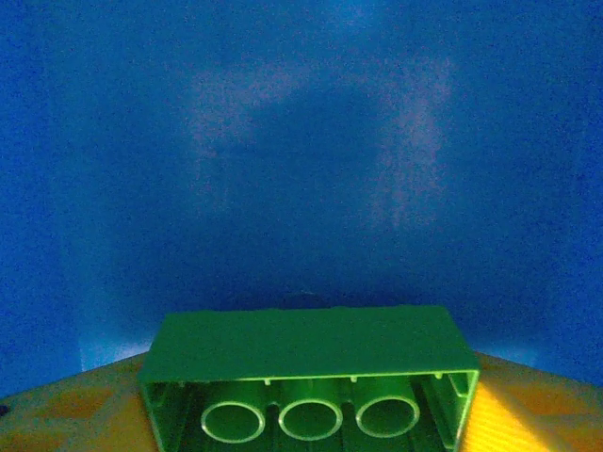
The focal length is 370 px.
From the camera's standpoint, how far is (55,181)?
91 millimetres

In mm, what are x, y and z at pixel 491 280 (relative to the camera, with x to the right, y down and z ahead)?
(50, 13, 97)

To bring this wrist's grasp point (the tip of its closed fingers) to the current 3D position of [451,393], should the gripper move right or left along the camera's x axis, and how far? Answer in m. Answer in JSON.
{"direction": "right", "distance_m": 0.030}

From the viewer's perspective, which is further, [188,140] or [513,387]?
[188,140]

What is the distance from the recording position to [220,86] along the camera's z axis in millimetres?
87

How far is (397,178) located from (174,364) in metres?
0.065

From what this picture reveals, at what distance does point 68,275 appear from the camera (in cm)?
9.7

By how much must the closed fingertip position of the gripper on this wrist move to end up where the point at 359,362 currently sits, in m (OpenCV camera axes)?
(0.009, -0.010, -0.023)

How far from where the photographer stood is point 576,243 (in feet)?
0.302

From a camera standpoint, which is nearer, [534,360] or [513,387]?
[513,387]

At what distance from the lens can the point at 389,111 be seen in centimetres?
8.7

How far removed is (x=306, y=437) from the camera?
0.076 m

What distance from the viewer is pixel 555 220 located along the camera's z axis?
0.303 feet

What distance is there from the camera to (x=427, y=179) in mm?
91

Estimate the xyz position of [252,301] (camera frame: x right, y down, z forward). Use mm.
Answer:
(-14, 20, 101)

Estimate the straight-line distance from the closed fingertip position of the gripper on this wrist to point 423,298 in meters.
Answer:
0.036

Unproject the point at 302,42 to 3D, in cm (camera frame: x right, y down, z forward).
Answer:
(0.0, -4.3, 8.4)

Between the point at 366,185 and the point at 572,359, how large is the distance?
0.226 feet

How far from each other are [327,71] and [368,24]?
1.4 centimetres

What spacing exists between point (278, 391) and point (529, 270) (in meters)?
0.071

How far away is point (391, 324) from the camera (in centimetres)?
7.8

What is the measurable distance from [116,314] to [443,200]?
0.093 meters

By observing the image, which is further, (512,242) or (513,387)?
(512,242)

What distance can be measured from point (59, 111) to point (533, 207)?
0.391ft
